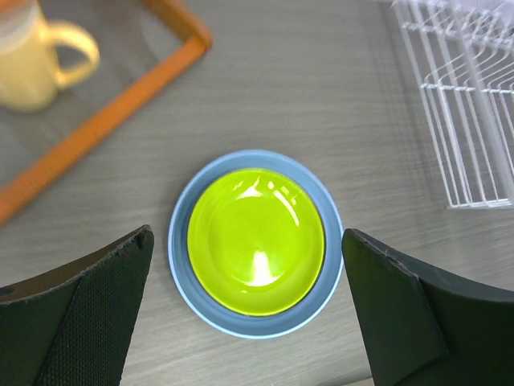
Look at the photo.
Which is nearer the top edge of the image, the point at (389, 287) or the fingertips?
the fingertips
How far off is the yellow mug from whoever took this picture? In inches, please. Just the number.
9.9
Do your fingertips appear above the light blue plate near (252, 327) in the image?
yes
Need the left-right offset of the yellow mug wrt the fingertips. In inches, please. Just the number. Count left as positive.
+7.0
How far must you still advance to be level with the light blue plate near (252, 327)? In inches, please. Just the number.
0.7
